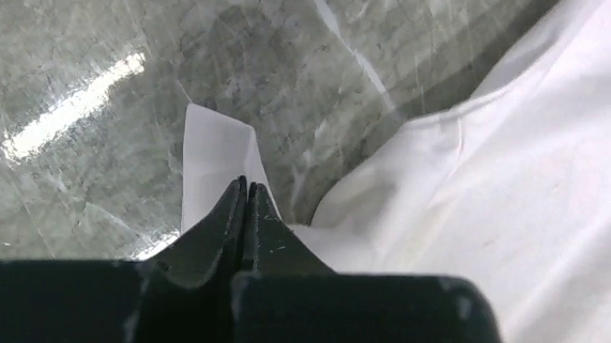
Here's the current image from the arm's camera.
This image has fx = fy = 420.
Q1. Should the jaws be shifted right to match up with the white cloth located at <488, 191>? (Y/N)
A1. Y

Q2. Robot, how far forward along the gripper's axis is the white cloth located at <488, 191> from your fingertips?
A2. around 0.036 metres

